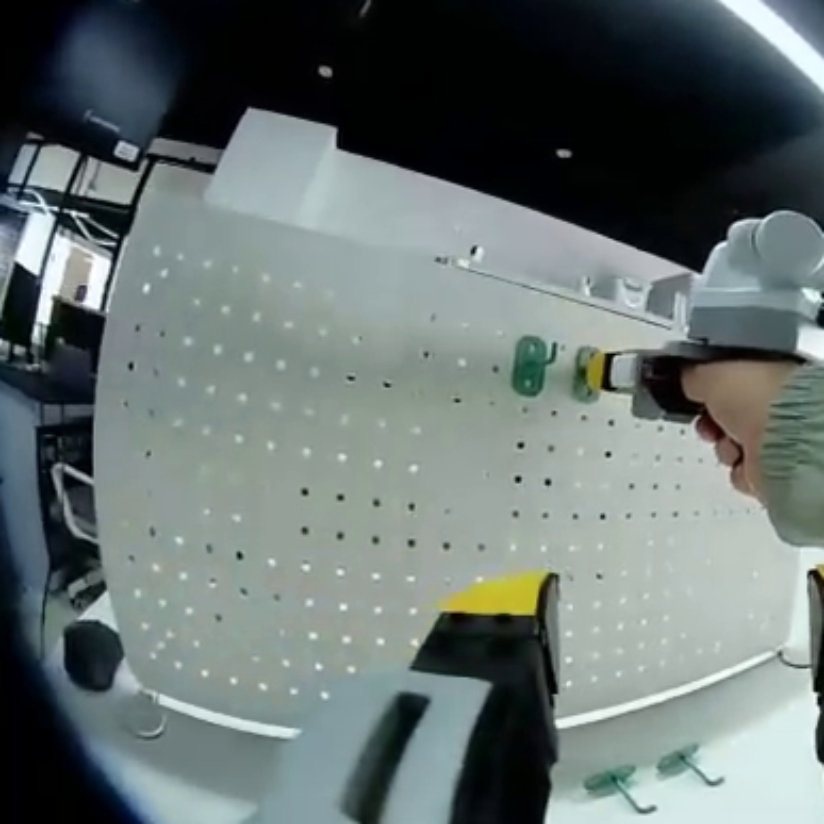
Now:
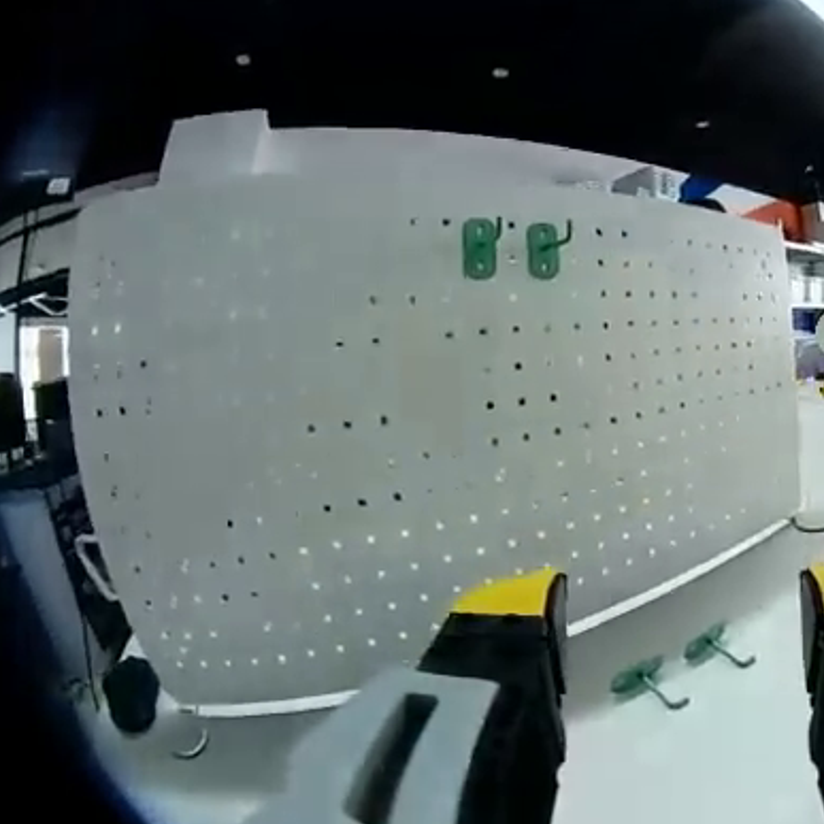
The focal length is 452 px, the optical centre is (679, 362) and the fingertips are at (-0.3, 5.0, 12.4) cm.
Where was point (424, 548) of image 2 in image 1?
[408, 602]
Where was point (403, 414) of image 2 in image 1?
[405, 466]
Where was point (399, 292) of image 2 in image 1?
[419, 346]
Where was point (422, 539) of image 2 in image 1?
[407, 594]
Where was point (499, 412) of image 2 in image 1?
[495, 484]
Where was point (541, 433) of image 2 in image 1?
[531, 514]
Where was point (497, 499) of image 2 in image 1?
[483, 567]
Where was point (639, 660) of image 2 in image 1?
[613, 767]
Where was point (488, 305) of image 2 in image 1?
[501, 379]
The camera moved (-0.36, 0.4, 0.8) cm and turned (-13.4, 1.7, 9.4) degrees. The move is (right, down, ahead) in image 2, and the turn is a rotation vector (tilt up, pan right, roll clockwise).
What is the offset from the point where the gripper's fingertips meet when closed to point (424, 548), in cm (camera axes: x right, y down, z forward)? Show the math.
In image 1: (408, 602)
Lens distortion: too large to triangulate
Depth by eye ≈ 25.3 cm
Right of the camera ≈ -17.3 cm
Down from the camera ≈ 12.6 cm
Offset = (right, down, depth) − fingertips = (-17.3, 12.6, 25.3) − (-0.3, 5.0, 12.4) = (-17.0, 7.6, 12.9) cm
Would the fingertips close on that exact spot? no
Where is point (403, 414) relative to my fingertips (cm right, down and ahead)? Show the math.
In image 1: (405, 466)
Lens distortion: too large to triangulate
Depth by eye ≈ 25.0 cm
Right of the camera ≈ -17.7 cm
Down from the camera ≈ 3.3 cm
Offset = (right, down, depth) − fingertips = (-17.7, 3.3, 25.0) − (-0.3, 5.0, 12.4) = (-17.4, -1.7, 12.6) cm
Would the fingertips close on that exact spot? no
